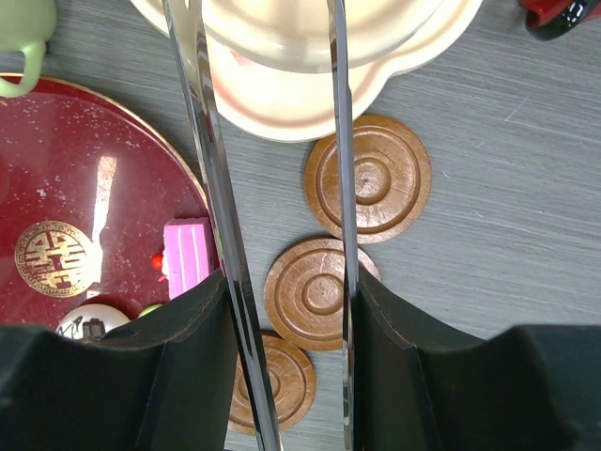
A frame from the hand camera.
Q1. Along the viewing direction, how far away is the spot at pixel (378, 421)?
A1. 83 mm

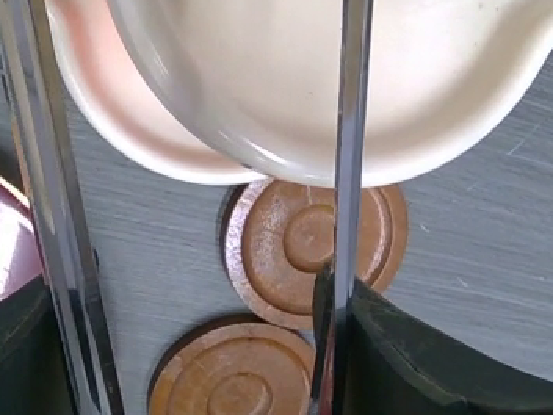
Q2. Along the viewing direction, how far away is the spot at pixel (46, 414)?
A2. 103 mm

